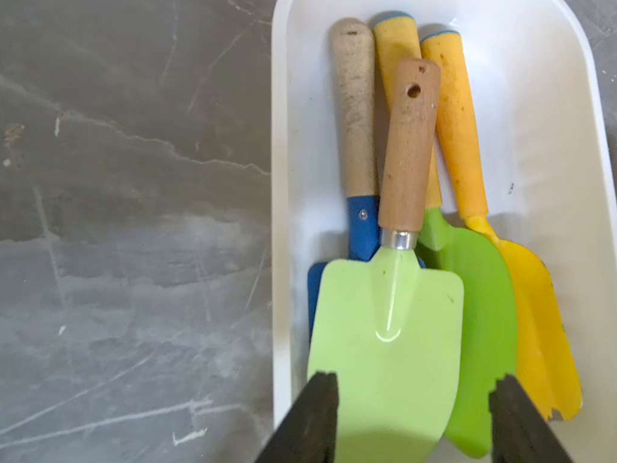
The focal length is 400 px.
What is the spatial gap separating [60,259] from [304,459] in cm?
17.2

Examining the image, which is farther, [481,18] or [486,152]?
[486,152]

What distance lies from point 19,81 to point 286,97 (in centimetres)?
13.5

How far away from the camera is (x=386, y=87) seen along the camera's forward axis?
8.13 inches

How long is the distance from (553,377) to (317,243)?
13.6cm

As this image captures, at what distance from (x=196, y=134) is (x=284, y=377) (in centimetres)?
12.5

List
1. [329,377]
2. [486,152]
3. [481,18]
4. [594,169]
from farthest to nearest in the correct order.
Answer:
1. [486,152]
2. [481,18]
3. [594,169]
4. [329,377]

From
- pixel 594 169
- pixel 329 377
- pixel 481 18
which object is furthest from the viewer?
pixel 481 18

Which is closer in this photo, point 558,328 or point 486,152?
point 558,328

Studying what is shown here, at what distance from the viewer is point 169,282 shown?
215 millimetres

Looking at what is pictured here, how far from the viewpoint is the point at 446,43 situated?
20.3cm

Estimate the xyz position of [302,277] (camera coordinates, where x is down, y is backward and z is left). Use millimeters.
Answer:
(21, -217, 1)

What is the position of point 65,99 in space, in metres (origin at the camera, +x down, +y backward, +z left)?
(-0.060, -0.215, 0.111)

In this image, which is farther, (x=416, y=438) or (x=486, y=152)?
(x=486, y=152)

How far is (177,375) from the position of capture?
21.3 cm

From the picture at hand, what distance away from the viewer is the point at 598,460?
170mm

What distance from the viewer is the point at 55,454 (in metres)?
0.208

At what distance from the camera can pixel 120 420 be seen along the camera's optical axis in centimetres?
21.1

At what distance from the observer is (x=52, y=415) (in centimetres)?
20.9

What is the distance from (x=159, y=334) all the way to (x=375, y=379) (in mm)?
101

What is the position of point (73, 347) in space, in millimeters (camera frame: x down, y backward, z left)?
(44, -210, 97)

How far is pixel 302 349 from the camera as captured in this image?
213mm
